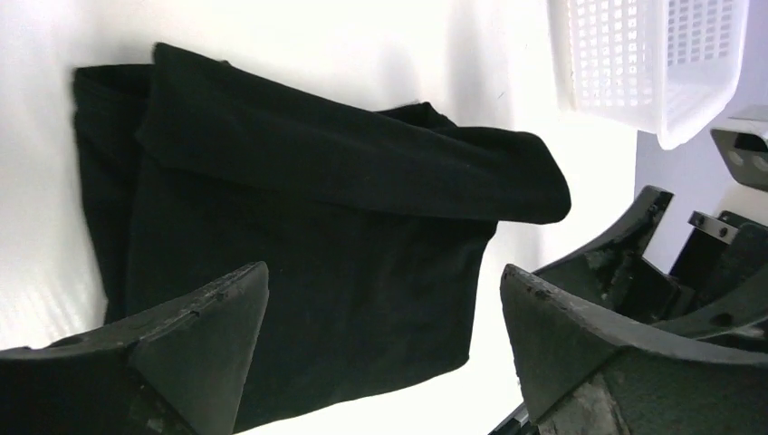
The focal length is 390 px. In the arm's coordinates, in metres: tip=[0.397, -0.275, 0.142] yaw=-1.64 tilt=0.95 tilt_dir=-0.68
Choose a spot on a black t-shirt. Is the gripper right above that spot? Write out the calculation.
Black t-shirt: pixel (317, 207)
Spot straight below the gripper: (263, 229)
Error right in the picture ≈ 0.037 m
Error up in the picture ≈ 0.012 m
Picture right, in the arm's axes = (cos(yaw), sin(yaw)) = (cos(-1.64), sin(-1.64)) = (-0.069, -0.998)
Picture up, in the arm's axes = (-sin(yaw), cos(yaw)) = (0.998, -0.069)
Move = error right × picture right + error up × picture up = 0.037 × (-0.069, -0.998) + 0.012 × (0.998, -0.069) = (0.009, -0.038) m
Goal = tip + move = (0.397, -0.275) + (0.009, -0.038) = (0.406, -0.313) m
Distance to move = √(0.009² + (-0.038)²) = 0.039 m
Lined up (within 0.02 m)? 0.039 ≥ 0.02, so no
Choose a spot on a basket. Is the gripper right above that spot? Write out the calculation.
Basket: pixel (653, 63)
Spot straight below the gripper: (263, 229)
Error right in the picture ≈ 0.348 m
Error up in the picture ≈ 0.135 m
Picture right, in the arm's axes = (cos(yaw), sin(yaw)) = (cos(-1.64), sin(-1.64)) = (-0.069, -0.998)
Picture up, in the arm's axes = (-sin(yaw), cos(yaw)) = (0.998, -0.069)
Move = error right × picture right + error up × picture up = 0.348 × (-0.069, -0.998) + 0.135 × (0.998, -0.069) = (0.111, -0.357) m
Goal = tip + move = (0.397, -0.275) + (0.111, -0.357) = (0.508, -0.632) m
Distance to move = √(0.111² + (-0.357)²) = 0.374 m
Lined up (within 0.02 m)? 0.374 ≥ 0.02, so no
